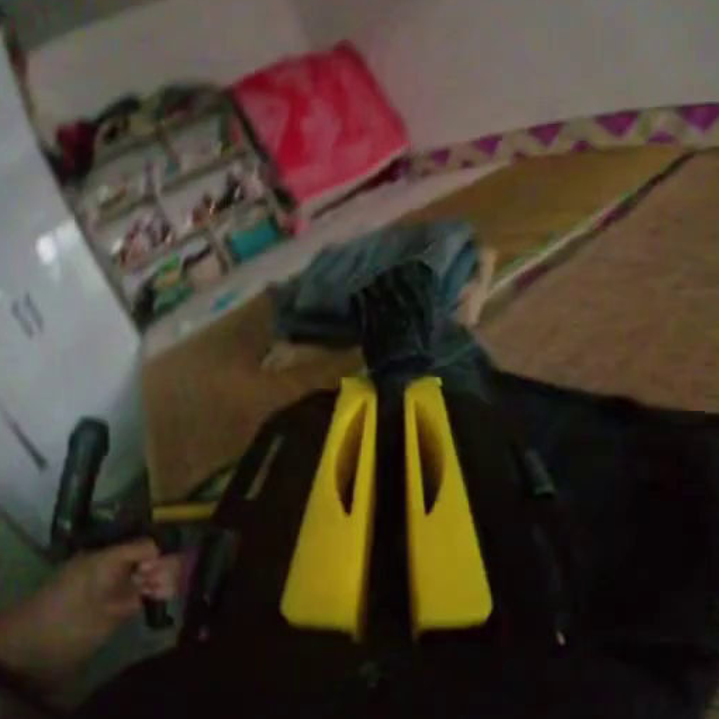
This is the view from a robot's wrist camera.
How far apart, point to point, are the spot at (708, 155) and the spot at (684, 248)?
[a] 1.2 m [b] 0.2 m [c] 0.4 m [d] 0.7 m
a

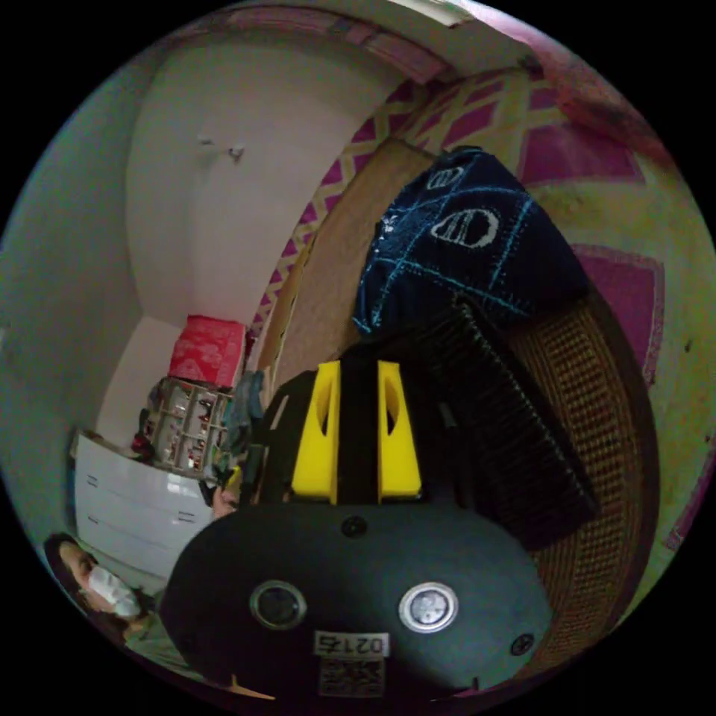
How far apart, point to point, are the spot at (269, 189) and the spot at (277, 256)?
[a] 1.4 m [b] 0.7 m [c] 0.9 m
c

